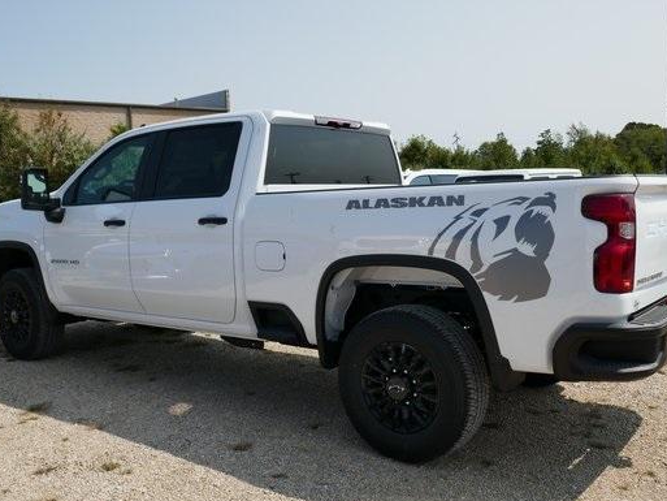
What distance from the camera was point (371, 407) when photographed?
13.0 ft

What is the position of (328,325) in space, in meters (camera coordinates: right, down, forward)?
(-0.03, 0.45, 4.25)

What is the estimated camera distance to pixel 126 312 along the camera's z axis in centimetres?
545

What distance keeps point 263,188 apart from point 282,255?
1.83ft

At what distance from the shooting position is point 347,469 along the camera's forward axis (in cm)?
383

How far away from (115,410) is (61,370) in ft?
4.45

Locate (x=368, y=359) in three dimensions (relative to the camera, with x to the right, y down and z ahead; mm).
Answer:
(194, 602, 3916)

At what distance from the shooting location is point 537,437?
4271 mm

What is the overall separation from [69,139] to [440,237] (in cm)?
2355

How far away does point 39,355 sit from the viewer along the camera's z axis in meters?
6.21

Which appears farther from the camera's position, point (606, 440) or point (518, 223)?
point (606, 440)

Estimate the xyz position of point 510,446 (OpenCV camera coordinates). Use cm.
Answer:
(103, 115, 414)

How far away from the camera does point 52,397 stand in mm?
5228

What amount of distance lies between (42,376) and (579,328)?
4360 millimetres

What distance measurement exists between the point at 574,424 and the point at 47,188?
4.43m

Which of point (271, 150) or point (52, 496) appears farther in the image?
point (271, 150)

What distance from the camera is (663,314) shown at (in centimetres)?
348

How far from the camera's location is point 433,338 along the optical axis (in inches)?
143

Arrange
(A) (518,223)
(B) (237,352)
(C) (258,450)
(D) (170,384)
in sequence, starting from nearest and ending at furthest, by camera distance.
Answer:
(A) (518,223), (C) (258,450), (D) (170,384), (B) (237,352)

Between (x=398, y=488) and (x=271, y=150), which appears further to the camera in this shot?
(x=271, y=150)

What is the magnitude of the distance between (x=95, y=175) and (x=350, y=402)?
297 cm

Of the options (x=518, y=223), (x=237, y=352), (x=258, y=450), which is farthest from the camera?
(x=237, y=352)
